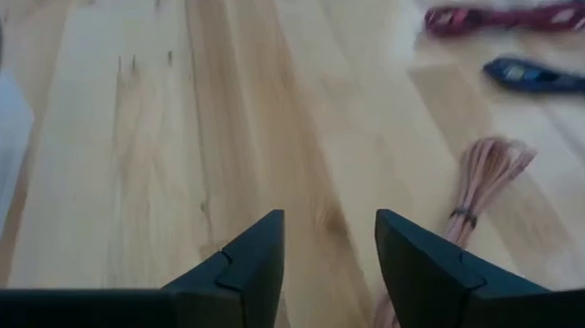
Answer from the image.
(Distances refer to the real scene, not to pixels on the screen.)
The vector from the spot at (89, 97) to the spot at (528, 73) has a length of 0.335 m.
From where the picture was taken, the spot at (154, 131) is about 0.216 m away.
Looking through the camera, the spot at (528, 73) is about 0.257 m away.
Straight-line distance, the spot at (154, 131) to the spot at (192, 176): 0.045 m.
